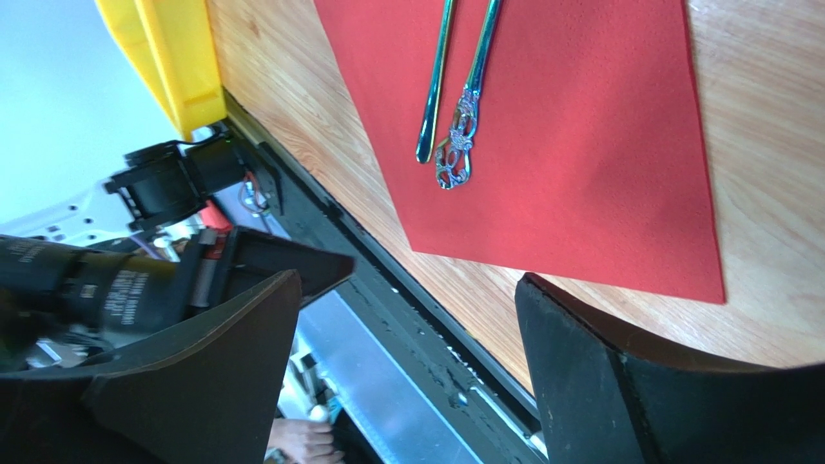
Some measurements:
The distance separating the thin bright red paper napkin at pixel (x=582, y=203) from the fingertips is 0.08 metres.
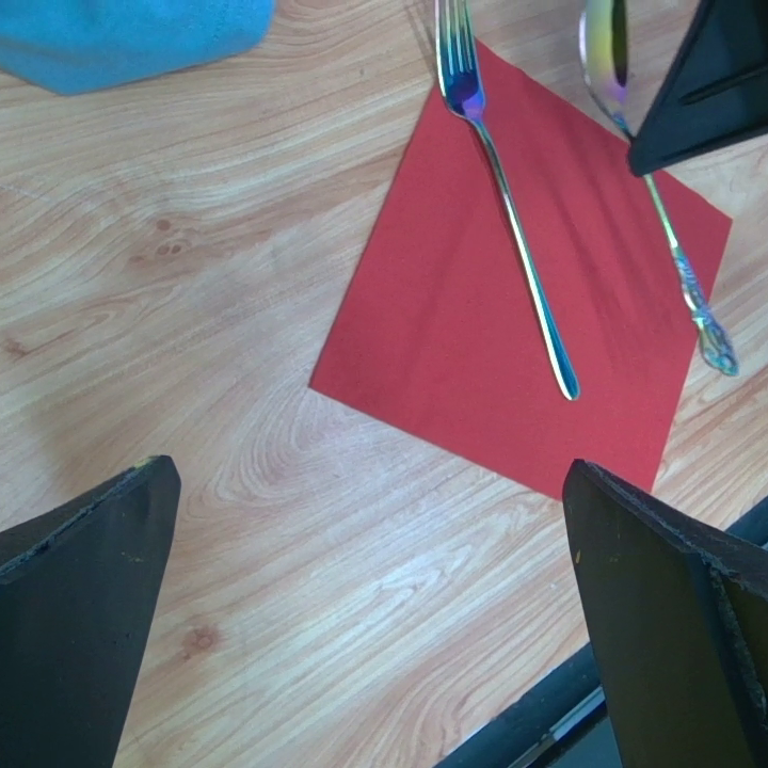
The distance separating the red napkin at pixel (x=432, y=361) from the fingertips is 0.19 metres.
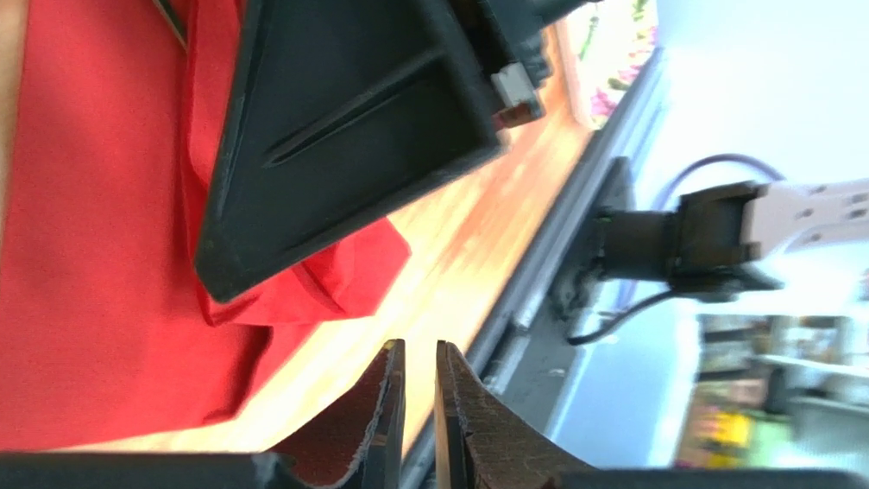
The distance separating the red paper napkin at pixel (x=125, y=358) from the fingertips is 0.10 metres.
